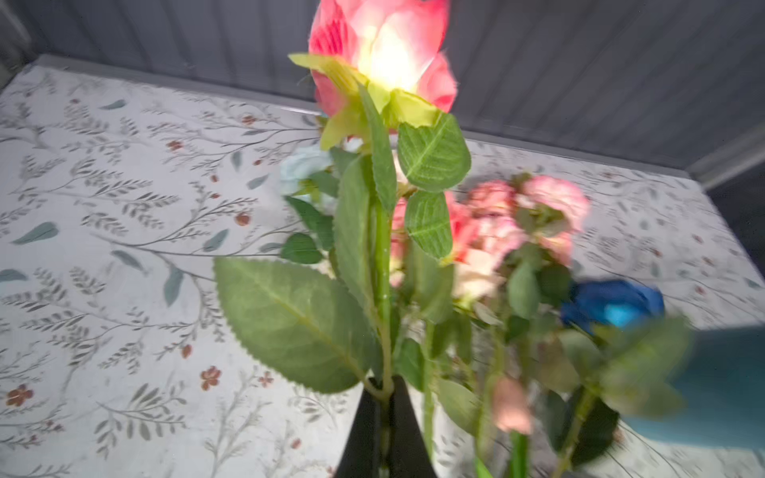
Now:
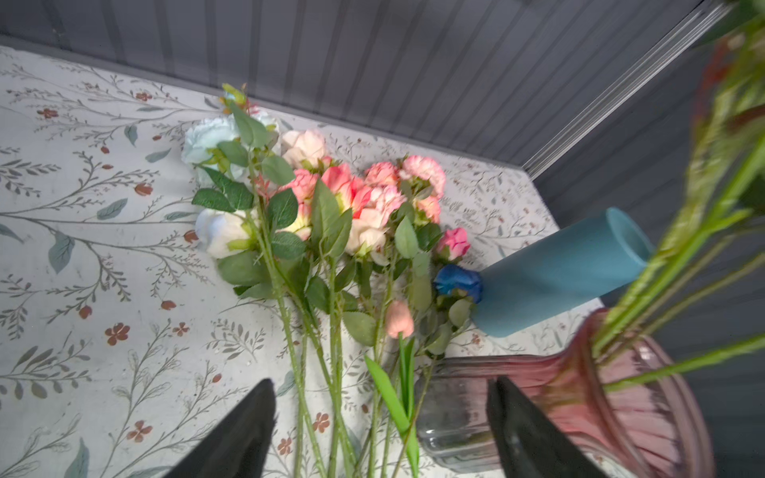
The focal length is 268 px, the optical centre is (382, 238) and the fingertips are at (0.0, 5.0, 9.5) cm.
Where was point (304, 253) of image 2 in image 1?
[395, 303]
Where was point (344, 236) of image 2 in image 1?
[444, 296]
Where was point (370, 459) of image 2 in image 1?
out of view
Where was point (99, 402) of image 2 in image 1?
[189, 453]
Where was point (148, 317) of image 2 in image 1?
[237, 362]
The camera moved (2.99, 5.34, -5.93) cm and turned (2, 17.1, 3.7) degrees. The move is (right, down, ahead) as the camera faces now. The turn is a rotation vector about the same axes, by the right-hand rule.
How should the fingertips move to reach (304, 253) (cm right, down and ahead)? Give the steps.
Same point in image 1: (395, 303)
Lens distortion: small
With the camera's turn undone = (395, 303) rotated by (-2, -17.1, -3.7) degrees = (318, 317)
Parallax in y = 317 - 253 = 64 px
Pixels from centre = 317 - 238 = 79 px
Depth = (focal length * move down - pixels from centre * move ahead) / parallax = (268 * 5.34 - 79 * (-5.93)) / 64 = (1431.12 - (-468.47)) / 64 = 1899.59 / 64 = 29.7 cm
Right of the camera = (x - centre x) * depth / focal length = (304 - 382) * 29.7 / 268 = -8.6 cm
Down from the camera = (y - centre y) * depth / focal length = (253 - 238) * 29.7 / 268 = 1.7 cm
Offset = (right, down, depth) - fingertips = (-8.6, 1.7, 29.7) - (0.0, 5.0, 9.5) = (-8.6, -3.3, 20.2) cm
If I closed now, would that point be between the fingertips? no
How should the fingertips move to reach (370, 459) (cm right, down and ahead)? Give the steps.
Same point in image 1: out of view, so can't triangulate
Depth by eye ~ 26.0 cm
Right of the camera ~ -1.1 cm
Down from the camera ~ 20.1 cm
Offset = (right, down, depth) - fingertips = (-1.1, 20.1, 26.0) - (0.0, 5.0, 9.5) = (-1.1, 15.1, 16.5) cm
If I closed now, would that point be between the fingertips? no
